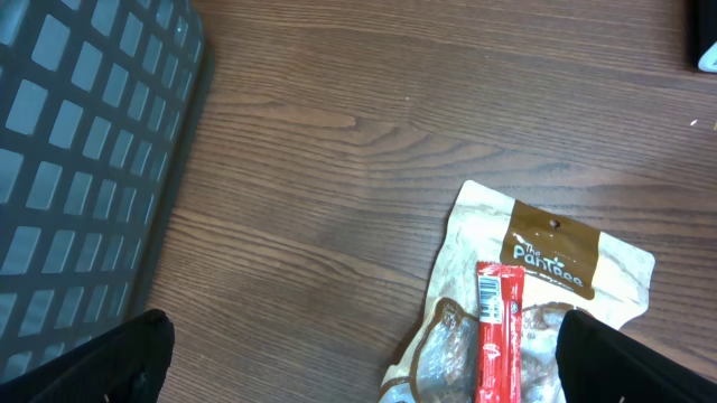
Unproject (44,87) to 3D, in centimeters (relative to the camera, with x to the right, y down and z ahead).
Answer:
(-16.6, -6.0, 18.9)

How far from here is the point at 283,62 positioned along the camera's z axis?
0.36m

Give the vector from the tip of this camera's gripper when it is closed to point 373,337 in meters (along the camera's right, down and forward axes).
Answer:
(0.011, 0.077, 0.202)

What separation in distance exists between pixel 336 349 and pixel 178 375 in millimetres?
142

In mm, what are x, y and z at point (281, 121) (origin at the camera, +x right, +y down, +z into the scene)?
(-76, -77, 346)

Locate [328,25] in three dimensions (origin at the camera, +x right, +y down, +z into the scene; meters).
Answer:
(-0.032, -0.177, 0.360)

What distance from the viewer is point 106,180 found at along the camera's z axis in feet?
0.80

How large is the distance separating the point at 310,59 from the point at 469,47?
0.15m

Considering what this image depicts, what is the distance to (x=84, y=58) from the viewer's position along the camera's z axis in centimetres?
20.8

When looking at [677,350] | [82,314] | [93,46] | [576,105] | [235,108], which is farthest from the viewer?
[235,108]

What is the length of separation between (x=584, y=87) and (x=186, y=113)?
35.3 centimetres

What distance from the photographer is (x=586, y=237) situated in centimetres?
28.4

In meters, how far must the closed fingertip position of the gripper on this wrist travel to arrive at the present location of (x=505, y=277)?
0.20

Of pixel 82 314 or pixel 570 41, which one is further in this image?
pixel 570 41

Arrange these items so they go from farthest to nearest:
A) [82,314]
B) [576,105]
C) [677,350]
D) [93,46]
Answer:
[576,105] > [677,350] > [82,314] > [93,46]

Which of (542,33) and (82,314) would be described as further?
(542,33)

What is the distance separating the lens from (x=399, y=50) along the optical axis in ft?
1.13

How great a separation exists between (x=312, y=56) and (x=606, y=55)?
0.27 metres

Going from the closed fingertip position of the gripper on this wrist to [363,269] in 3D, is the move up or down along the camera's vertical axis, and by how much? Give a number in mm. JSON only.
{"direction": "down", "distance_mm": 23}

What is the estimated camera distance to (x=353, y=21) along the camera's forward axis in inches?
14.06

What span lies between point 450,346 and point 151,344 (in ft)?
0.75

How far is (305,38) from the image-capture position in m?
0.36

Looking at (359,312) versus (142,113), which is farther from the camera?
(359,312)

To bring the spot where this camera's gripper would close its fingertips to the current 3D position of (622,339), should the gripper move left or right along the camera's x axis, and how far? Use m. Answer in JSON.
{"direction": "right", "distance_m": 0.054}

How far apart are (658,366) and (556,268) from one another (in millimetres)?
225

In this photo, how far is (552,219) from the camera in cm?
29.1

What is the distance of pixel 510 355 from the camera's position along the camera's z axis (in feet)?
0.81
